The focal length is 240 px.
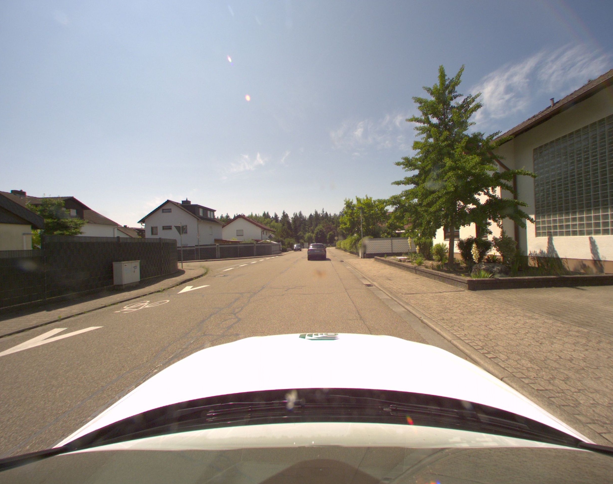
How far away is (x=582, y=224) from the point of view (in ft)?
28.8

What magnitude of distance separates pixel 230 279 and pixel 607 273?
13018mm

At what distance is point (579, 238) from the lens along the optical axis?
879 centimetres

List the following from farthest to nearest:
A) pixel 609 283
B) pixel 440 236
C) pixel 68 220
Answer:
1. pixel 68 220
2. pixel 440 236
3. pixel 609 283

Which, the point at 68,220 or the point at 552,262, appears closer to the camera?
the point at 552,262

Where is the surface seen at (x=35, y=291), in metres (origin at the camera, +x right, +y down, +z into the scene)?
(-7.47, 1.35, 6.94)

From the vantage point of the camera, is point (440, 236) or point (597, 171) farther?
point (440, 236)

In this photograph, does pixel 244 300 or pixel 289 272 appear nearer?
pixel 244 300

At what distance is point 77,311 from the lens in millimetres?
6383

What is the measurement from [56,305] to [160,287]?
8.94 ft

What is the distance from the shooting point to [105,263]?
9106mm

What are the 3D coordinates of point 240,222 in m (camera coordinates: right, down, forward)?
(-14.40, -4.22, 53.23)

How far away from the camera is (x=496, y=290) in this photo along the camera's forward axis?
634cm

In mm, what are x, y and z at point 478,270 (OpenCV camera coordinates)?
(5181, 833, 7040)

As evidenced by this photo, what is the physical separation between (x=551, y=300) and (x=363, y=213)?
69.5ft

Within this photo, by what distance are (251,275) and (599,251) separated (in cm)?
1395

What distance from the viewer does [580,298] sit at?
5.23 meters

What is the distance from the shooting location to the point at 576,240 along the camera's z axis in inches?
351

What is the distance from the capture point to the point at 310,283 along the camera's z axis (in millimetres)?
9073

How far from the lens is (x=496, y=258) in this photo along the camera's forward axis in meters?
10.9

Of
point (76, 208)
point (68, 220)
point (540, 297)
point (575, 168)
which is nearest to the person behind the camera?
point (540, 297)

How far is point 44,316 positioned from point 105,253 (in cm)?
363

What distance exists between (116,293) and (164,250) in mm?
4213
